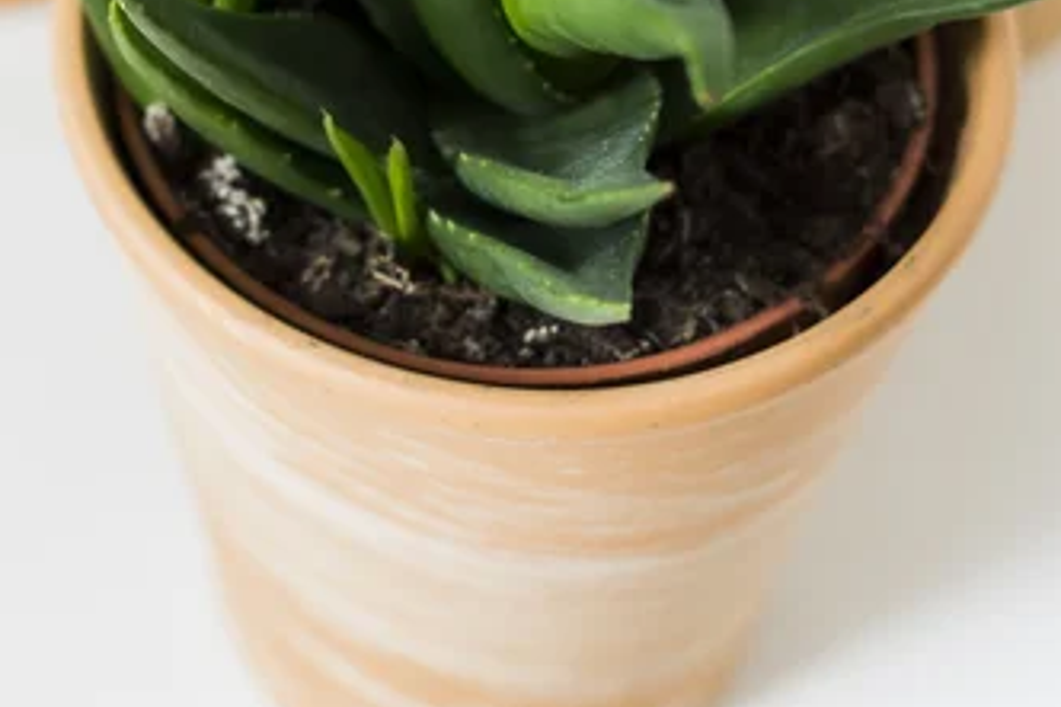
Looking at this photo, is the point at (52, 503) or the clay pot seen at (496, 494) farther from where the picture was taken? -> The point at (52, 503) is deeper.
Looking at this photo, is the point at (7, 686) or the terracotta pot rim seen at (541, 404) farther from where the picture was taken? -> The point at (7, 686) is deeper.
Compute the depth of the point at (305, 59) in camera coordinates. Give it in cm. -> That's 44.4 centimeters.
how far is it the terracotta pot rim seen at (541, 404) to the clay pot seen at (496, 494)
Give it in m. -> It's about 0.022 meters.
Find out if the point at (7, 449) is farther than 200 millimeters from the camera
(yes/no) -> Yes
